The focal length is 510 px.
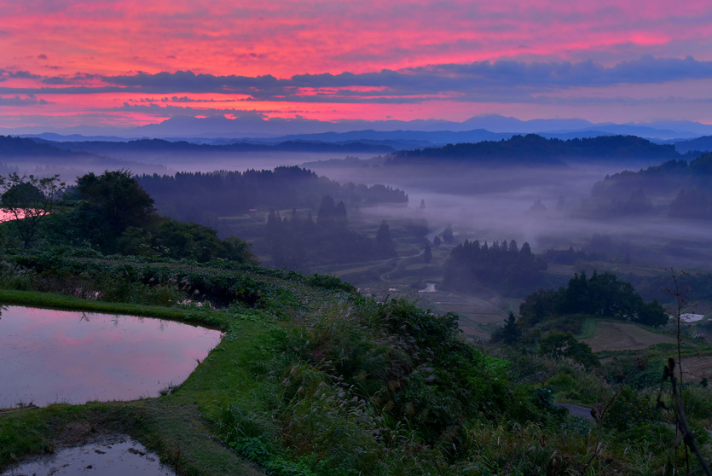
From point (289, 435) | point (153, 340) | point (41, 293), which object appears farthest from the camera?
point (41, 293)

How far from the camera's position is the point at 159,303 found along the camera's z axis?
1080 cm

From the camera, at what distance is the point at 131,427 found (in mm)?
5254

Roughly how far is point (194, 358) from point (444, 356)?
4.48 meters

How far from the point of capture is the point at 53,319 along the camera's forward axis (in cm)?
880

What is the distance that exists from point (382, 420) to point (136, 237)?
17.1 m

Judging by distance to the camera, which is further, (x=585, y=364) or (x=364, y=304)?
(x=585, y=364)

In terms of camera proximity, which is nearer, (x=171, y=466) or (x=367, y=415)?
(x=171, y=466)

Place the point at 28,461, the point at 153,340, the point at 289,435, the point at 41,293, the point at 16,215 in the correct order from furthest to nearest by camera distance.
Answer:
the point at 16,215, the point at 41,293, the point at 153,340, the point at 289,435, the point at 28,461

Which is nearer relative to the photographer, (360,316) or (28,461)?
(28,461)

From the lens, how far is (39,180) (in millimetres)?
21311

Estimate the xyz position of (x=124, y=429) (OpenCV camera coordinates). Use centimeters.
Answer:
(-240, 199, 523)

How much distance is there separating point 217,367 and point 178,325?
244 cm

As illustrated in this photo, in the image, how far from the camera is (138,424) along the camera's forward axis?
17.3 ft

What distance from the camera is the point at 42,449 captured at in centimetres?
467

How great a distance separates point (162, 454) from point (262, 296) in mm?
6945

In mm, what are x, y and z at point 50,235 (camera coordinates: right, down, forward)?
(-12149, -105, 19831)

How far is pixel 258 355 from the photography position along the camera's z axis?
306 inches

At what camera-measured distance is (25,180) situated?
21.3m

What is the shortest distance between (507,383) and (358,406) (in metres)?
4.43

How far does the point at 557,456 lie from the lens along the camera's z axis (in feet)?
18.4

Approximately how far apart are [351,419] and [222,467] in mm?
1750

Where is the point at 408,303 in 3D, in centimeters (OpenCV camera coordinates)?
(103, 130, 1029)
